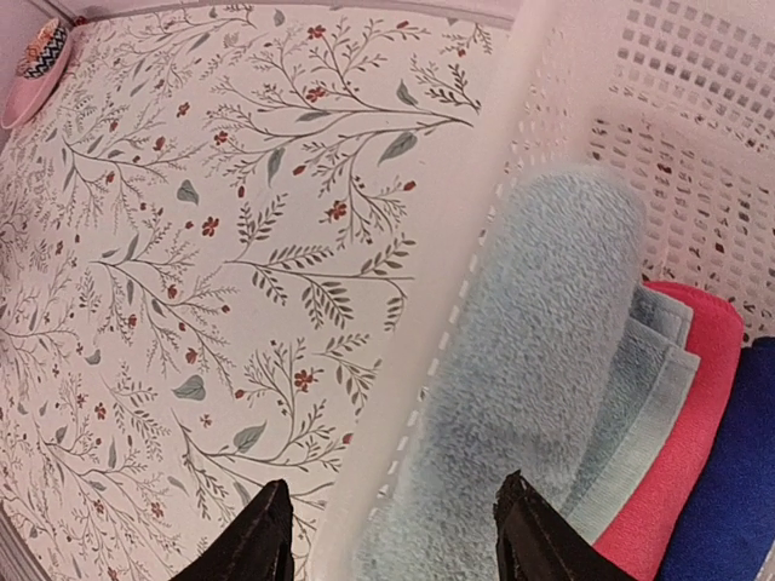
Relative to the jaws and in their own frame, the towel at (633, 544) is 10.5 cm right, 7.0 cm down and 1.1 cm forward.
